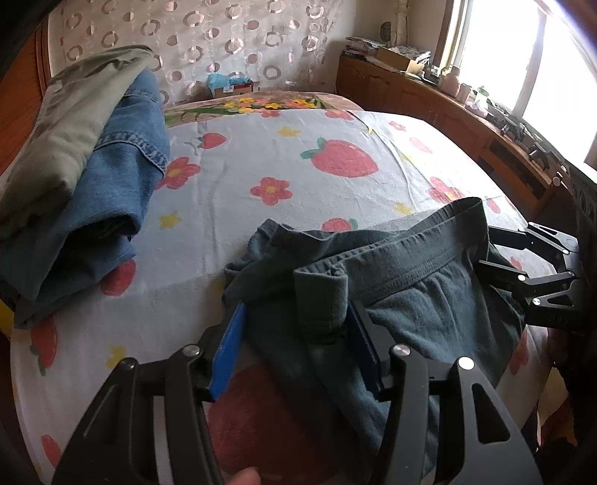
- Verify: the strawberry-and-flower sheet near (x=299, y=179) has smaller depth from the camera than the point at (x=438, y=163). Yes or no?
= Yes
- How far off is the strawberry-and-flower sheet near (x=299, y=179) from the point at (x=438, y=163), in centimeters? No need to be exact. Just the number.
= 22
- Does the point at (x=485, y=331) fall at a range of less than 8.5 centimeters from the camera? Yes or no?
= No
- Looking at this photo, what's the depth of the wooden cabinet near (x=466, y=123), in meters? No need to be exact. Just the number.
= 0.88
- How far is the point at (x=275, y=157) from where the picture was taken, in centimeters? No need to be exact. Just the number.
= 22
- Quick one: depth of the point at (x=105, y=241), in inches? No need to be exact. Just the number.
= 4
